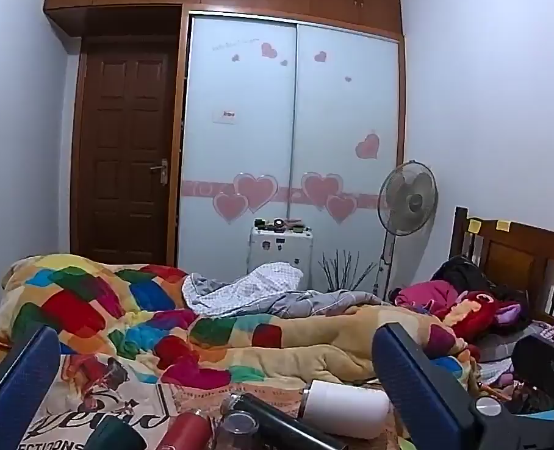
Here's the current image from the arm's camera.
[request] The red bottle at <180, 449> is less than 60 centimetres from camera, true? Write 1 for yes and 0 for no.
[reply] 1
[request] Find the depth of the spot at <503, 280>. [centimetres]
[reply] 143.0 centimetres
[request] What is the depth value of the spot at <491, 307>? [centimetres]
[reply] 114.1 centimetres
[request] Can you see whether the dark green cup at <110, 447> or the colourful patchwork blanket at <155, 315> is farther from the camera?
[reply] the colourful patchwork blanket
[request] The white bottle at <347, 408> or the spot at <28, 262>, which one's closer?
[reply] the white bottle at <347, 408>
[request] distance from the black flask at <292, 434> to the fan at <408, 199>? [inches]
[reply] 69.4 inches
